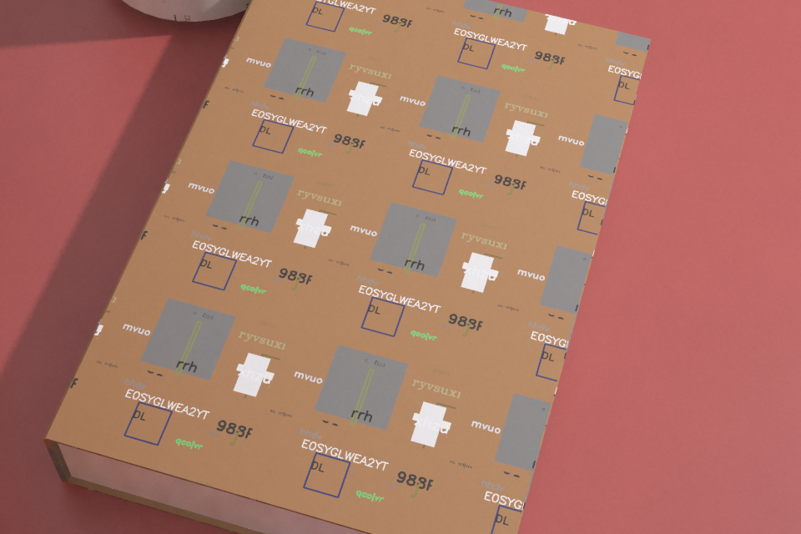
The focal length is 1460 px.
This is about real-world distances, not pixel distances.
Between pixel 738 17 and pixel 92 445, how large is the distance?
27.9 cm

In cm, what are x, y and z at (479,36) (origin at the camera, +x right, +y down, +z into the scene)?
(2.6, -7.6, 47.9)

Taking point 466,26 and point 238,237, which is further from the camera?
point 466,26

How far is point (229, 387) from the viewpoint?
409 millimetres

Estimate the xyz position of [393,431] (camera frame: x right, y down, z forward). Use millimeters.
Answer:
(-2, 46, 403)

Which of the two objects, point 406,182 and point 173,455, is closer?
point 173,455

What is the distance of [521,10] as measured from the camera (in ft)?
1.592

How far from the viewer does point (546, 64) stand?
0.473 m

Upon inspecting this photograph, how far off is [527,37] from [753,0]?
4.06 inches

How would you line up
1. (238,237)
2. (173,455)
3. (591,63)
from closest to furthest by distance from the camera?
(173,455) < (238,237) < (591,63)

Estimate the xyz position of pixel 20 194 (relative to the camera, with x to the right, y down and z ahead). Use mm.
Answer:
(-125, -24, 478)

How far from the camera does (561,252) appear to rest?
17.12 inches

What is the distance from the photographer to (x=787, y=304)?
0.462m

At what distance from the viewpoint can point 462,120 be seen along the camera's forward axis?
46.0 cm

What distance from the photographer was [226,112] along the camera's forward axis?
46.0cm

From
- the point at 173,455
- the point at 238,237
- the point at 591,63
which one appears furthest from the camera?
the point at 591,63

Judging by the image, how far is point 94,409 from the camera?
0.404 metres

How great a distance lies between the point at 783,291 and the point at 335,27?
0.169 m

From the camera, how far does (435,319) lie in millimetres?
422

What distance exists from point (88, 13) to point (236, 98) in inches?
3.55

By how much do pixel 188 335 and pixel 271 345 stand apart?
2.4 cm

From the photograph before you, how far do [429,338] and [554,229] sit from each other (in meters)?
0.054
